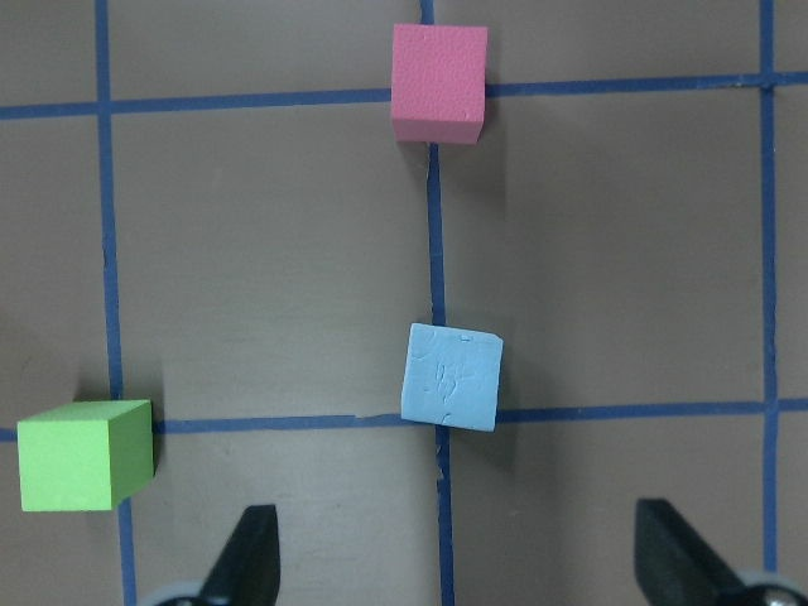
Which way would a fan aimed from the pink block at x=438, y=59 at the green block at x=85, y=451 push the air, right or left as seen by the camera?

Left.

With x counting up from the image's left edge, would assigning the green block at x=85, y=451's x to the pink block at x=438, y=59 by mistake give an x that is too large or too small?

Too small.

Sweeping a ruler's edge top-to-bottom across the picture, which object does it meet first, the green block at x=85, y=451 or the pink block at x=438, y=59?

The pink block.

